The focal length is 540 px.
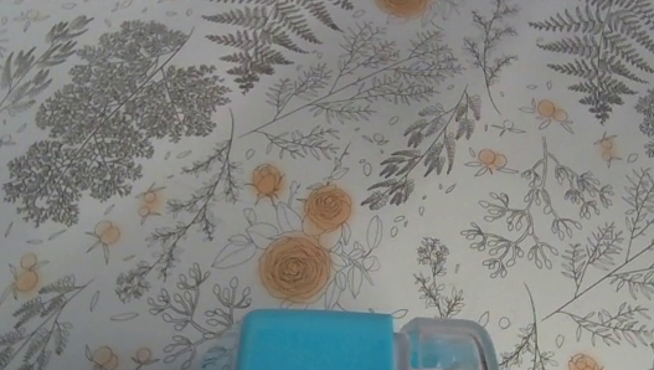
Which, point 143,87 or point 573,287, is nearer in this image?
point 573,287

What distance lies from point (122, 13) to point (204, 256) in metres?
0.188

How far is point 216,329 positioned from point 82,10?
9.47 inches

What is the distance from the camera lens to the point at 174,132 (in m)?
0.331

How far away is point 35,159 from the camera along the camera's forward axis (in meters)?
0.319

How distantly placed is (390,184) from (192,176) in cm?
11.6

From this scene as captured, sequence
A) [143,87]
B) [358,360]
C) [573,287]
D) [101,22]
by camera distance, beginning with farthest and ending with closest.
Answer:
[101,22] > [143,87] > [573,287] > [358,360]

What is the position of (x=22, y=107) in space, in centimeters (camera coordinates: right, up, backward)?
(-18.6, 4.7, -33.5)

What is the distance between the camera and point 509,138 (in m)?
0.335

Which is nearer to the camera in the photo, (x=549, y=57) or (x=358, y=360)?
(x=358, y=360)

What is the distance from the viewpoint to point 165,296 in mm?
284

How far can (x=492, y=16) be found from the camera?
1.253ft

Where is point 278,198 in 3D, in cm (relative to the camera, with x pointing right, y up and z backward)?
(-2.8, -0.8, -31.2)

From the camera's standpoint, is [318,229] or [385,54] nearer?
[318,229]

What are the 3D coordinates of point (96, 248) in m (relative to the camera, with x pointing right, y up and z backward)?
(-0.126, -0.035, -0.295)

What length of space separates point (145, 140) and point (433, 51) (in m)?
0.196

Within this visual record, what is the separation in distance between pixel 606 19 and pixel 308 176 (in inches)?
9.82

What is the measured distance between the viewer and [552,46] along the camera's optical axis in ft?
1.217

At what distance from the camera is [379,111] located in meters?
0.342

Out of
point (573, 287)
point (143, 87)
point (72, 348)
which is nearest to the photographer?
point (72, 348)

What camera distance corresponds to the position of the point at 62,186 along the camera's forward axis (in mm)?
311

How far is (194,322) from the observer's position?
27.8cm

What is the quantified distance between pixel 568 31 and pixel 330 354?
36.7 centimetres
